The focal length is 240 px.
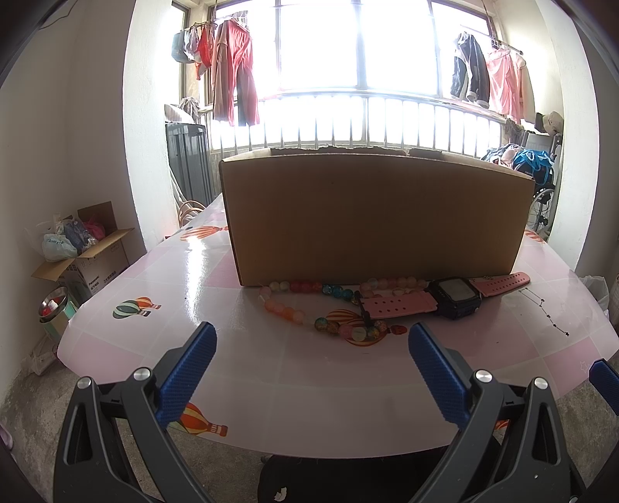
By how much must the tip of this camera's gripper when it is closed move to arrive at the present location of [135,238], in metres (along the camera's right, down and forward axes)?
(-0.860, -0.146, 0.823)

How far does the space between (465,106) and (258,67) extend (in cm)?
204.1

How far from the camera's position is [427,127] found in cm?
168.7

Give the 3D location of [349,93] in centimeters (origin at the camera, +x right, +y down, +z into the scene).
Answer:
(34.4, -142.5, 165.6)

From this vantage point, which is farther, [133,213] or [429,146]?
[429,146]

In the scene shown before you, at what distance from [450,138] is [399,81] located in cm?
73.0

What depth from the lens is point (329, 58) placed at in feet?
5.48

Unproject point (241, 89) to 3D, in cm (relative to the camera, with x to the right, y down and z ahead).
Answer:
(-56.5, -142.1, 155.6)

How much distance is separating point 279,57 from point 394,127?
1.34 metres

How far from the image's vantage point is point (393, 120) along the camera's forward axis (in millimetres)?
1724

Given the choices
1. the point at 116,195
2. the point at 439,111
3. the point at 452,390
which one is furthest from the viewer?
the point at 439,111

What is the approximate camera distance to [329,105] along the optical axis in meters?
1.75

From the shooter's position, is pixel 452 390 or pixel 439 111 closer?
pixel 452 390

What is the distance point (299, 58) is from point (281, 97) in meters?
0.54

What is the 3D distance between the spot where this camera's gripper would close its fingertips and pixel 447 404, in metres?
0.09

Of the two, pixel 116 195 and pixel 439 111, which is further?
pixel 439 111

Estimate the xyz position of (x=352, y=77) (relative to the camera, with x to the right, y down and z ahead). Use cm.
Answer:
(41.0, -173.4, 173.7)

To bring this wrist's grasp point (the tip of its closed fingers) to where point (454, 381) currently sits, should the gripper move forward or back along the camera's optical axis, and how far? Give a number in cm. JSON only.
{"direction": "back", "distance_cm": 7.9}

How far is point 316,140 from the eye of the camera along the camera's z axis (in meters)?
1.94

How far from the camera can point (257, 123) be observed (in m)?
1.73

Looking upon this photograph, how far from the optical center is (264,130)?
1.95 metres

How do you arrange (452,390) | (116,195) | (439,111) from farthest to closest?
(439,111)
(116,195)
(452,390)

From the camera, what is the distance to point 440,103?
5.000 feet

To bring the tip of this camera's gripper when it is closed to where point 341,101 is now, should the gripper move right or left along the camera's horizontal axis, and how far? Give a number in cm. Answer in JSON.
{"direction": "right", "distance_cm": 28.2}

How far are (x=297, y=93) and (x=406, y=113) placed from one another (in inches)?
38.44

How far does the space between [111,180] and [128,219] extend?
228mm

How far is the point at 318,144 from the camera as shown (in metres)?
1.96
